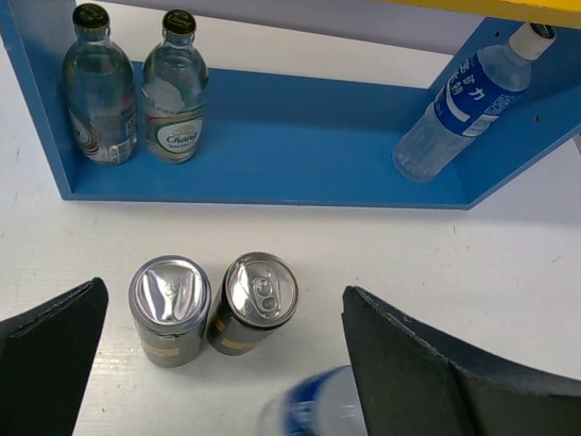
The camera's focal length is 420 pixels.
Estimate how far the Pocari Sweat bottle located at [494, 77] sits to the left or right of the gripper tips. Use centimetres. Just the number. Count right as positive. 24.7
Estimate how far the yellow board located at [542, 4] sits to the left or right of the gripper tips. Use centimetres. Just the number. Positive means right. 20.8
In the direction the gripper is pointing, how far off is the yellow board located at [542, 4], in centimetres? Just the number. 22.4
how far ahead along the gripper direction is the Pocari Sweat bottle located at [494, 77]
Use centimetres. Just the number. 29.7
